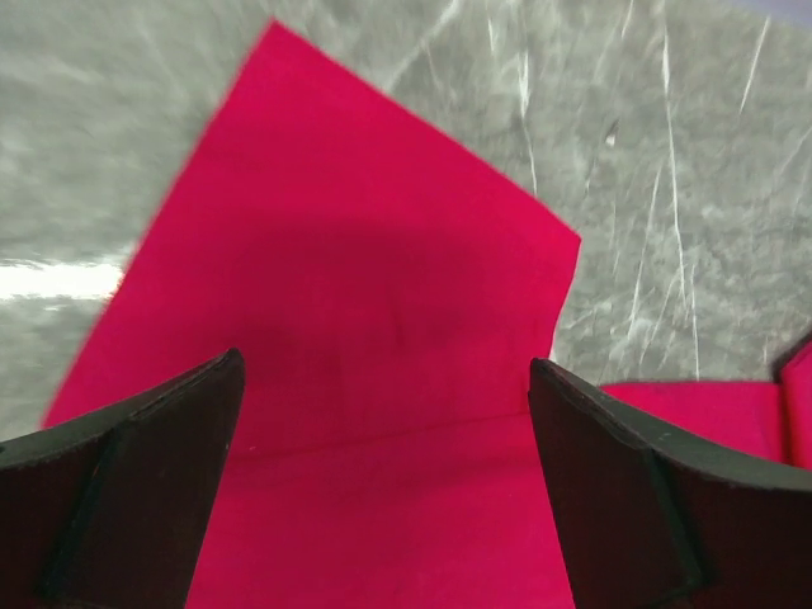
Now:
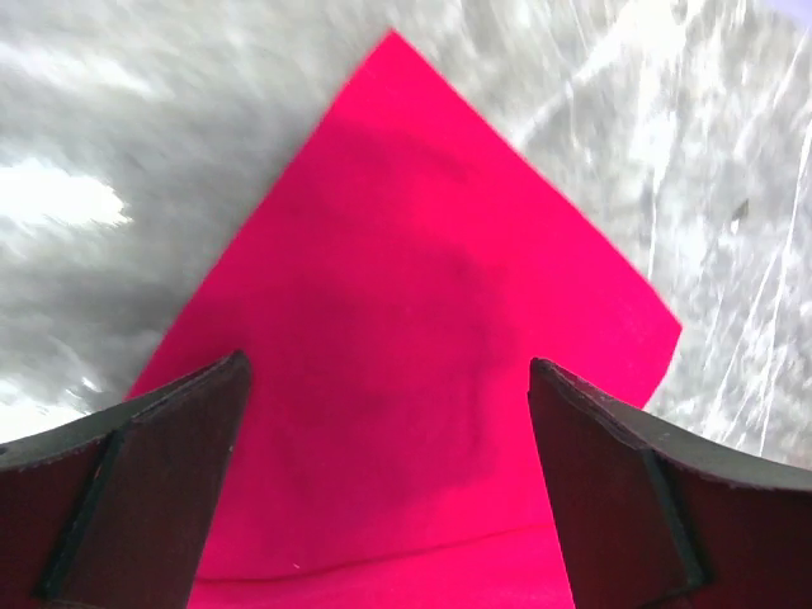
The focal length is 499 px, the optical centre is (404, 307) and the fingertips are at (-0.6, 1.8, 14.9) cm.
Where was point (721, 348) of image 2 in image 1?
[626, 251]
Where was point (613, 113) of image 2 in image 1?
[469, 58]
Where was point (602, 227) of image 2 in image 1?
[478, 152]
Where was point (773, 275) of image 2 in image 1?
[663, 184]
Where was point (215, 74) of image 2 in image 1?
[133, 60]
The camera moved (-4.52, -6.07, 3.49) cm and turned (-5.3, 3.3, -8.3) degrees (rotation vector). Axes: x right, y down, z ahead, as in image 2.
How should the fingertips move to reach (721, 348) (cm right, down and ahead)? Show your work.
In image 1: (626, 251)
Lens distortion: small
Without the rotation = (626, 251) rotated by (5.3, -3.3, 8.3) degrees = (604, 236)
Disparity in x = 604 - 721 = -117 px
Pixels from centre = 604 - 404 = 200 px
Depth = (focal length * move right - pixels from centre * move ahead) / disparity = (499 * (-4.52) - 200 * 3.49) / (-117) = (-2255.48 - 698) / (-117) = -2953.48 / (-117) = 25.2 cm
Right of the camera ≈ 16.2 cm
Down from the camera ≈ 2.1 cm
Offset = (right, down, depth) - fingertips = (16.2, 2.1, 25.2) - (-0.6, 1.8, 14.9) = (16.8, 0.3, 10.3) cm
Between the fingers? no
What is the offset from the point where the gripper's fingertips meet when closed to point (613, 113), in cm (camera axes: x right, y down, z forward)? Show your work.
In image 1: (469, 58)
Lens distortion: small
Without the rotation = (469, 58) rotated by (5.3, -3.3, 8.3) degrees = (483, 11)
Disparity in x = 483 - 613 = -130 px
Pixels from centre = 483 - 404 = 79 px
Depth = (focal length * move right - pixels from centre * move ahead) / disparity = (499 * (-4.52) - 79 * 3.49) / (-130) = (-2255.48 - 275.71) / (-130) = -2531.19 / (-130) = 19.5 cm
Right of the camera ≈ 8.3 cm
Down from the camera ≈ -7.7 cm
Offset = (right, down, depth) - fingertips = (8.3, -7.7, 19.5) - (-0.6, 1.8, 14.9) = (8.9, -9.5, 4.6) cm
Between the fingers? no
